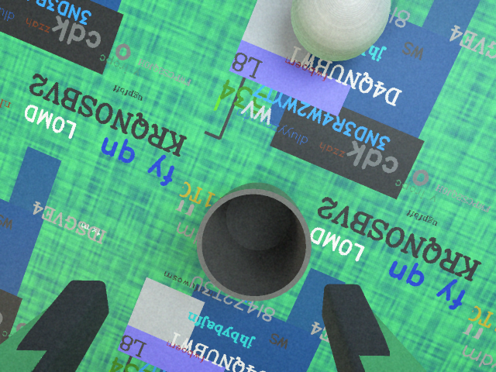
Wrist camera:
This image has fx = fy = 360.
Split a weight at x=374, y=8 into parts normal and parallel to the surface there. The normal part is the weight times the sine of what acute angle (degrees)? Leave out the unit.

54

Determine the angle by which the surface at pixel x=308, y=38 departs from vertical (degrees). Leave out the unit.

20

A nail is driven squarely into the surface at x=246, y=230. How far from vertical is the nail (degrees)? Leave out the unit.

0

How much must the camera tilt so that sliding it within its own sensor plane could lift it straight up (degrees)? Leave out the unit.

83

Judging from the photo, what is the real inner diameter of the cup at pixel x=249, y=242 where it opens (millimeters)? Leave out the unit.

62

